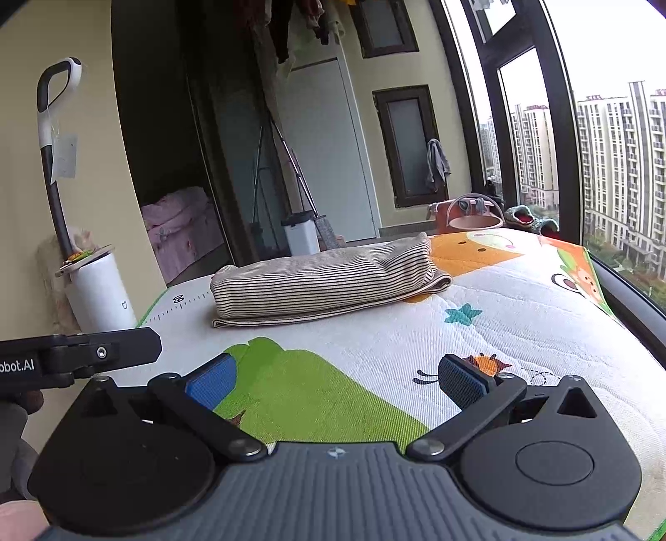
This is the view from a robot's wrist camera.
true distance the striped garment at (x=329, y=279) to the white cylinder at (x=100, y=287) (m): 0.45
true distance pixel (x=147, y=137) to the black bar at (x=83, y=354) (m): 2.14
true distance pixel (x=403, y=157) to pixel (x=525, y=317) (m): 2.21
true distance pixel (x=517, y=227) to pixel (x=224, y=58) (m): 2.38
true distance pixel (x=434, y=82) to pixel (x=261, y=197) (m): 1.63
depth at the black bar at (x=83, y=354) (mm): 103
